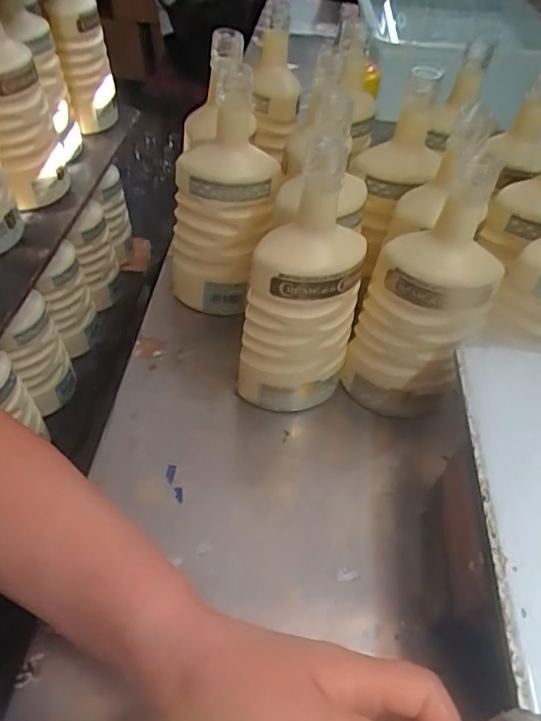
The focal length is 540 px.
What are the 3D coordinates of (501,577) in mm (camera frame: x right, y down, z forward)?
(136, 128, 319)

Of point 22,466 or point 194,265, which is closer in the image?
point 22,466

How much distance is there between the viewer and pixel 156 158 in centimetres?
133.9

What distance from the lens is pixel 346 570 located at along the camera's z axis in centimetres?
43.9

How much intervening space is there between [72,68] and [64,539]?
631 millimetres

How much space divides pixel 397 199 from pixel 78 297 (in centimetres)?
49.7

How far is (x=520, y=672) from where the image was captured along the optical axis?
28.4cm

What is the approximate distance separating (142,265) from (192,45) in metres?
0.524

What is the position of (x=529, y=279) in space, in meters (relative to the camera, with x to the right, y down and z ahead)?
(0.221, -0.069, 0.463)

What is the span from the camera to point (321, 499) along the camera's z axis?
486 millimetres

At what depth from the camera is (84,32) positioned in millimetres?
678

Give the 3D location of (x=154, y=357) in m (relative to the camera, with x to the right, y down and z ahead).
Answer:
(-0.118, -0.003, 0.554)

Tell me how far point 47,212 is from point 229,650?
583 millimetres

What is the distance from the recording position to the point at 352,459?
20.47 inches

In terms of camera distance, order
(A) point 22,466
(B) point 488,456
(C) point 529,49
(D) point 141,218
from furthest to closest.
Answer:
(D) point 141,218, (C) point 529,49, (B) point 488,456, (A) point 22,466

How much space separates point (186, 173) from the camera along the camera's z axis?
0.487m

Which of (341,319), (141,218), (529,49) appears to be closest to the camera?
(341,319)

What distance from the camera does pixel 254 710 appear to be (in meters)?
0.230

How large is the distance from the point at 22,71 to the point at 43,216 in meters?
0.160

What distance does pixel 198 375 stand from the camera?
555 mm

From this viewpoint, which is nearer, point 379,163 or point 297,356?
point 297,356

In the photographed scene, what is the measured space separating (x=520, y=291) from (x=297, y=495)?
26.7cm

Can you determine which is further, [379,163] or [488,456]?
[379,163]
